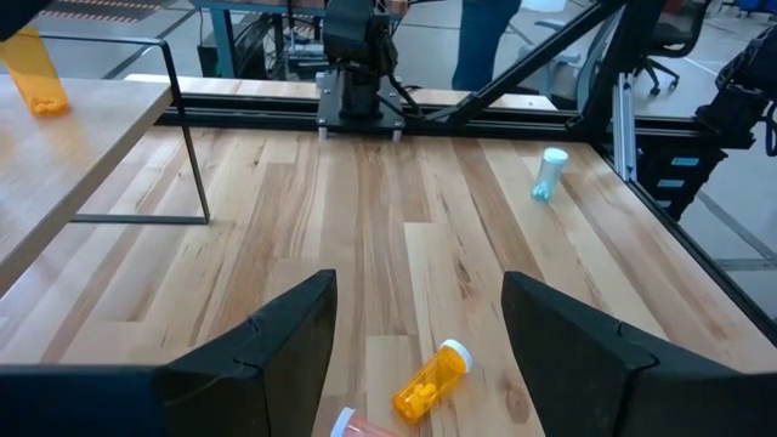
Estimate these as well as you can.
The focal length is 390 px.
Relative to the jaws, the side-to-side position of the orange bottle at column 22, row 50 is 9.4 inches to the left.
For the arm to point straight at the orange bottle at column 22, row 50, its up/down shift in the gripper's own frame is 2.9 inches up.
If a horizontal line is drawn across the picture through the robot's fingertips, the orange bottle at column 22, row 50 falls above it.
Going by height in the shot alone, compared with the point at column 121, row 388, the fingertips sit higher.
